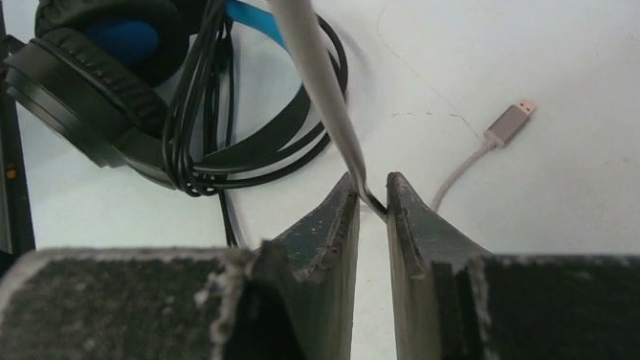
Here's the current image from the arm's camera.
[request] If the left side of the image is trimmed away right up to the gripper, is the padded ear cup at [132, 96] removed?
[reply] yes
[request] Looking at a transparency of this image from the side where it reads correctly, is the padded ear cup to the left or right?
[reply] left
